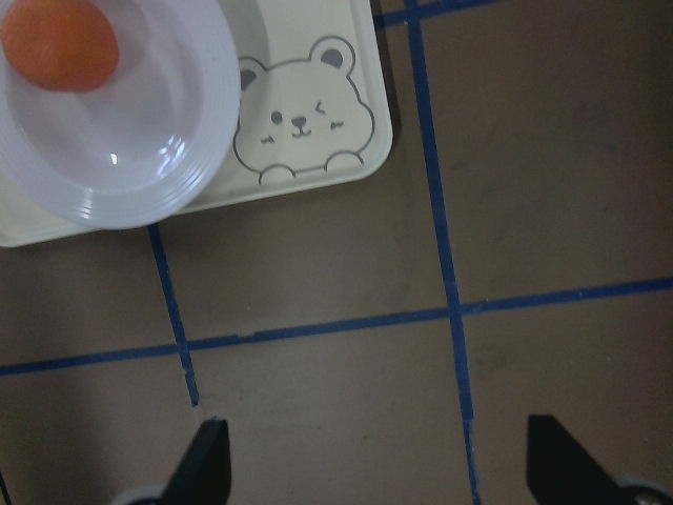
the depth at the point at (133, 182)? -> 42.3 centimetres
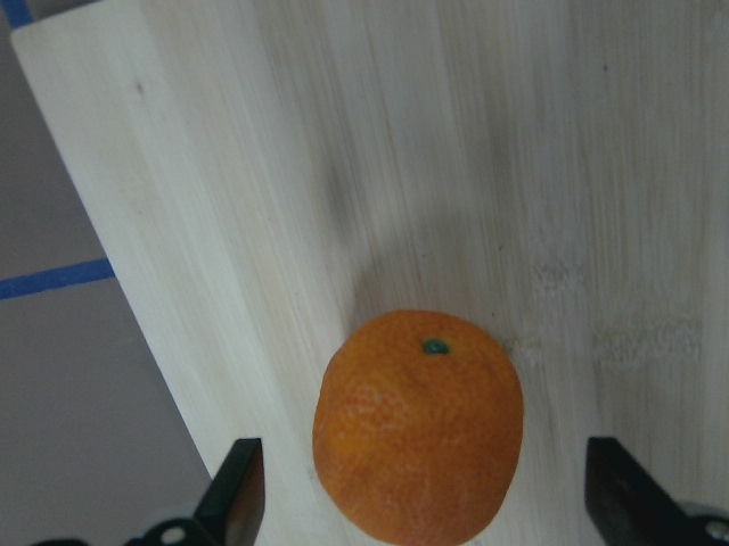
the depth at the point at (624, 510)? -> 11.5 centimetres
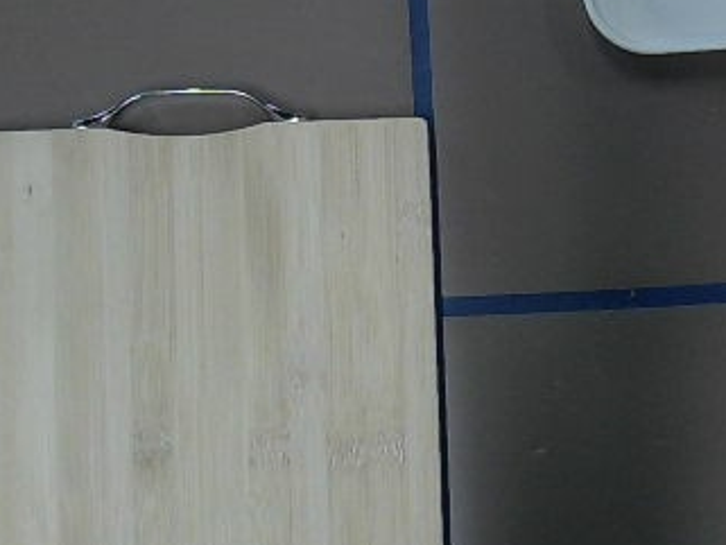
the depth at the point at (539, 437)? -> 53.0 centimetres
